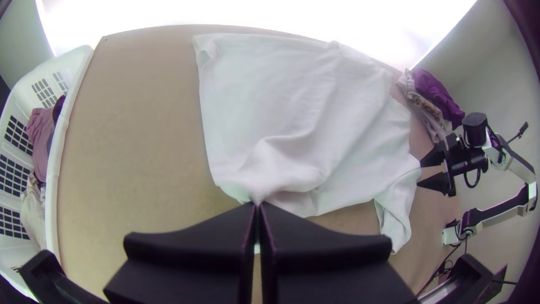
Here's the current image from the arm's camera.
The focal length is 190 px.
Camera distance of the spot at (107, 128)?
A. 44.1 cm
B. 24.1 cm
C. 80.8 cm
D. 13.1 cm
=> B. 24.1 cm
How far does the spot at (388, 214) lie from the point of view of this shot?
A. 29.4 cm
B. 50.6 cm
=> A. 29.4 cm
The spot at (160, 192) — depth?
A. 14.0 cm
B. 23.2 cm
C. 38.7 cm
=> B. 23.2 cm
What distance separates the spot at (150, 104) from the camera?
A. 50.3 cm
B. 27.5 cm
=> B. 27.5 cm
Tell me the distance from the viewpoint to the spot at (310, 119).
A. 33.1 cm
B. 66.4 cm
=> A. 33.1 cm
